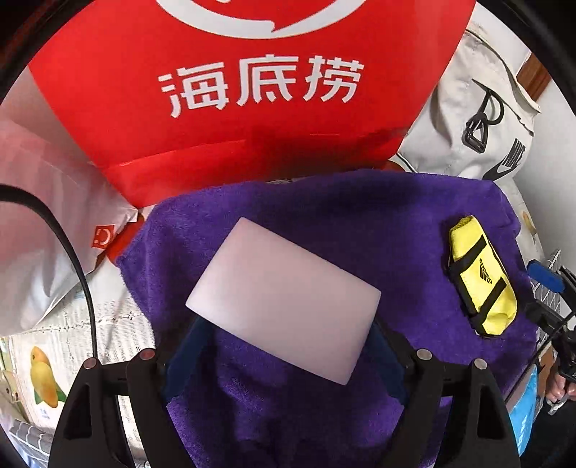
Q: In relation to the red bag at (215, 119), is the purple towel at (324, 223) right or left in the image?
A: right
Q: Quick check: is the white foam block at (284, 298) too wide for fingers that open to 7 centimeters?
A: No
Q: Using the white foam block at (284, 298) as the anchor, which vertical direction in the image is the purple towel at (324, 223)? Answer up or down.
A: up
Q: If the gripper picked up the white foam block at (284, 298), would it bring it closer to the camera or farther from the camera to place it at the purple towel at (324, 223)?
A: farther
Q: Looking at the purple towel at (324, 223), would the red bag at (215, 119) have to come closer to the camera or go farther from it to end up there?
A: farther
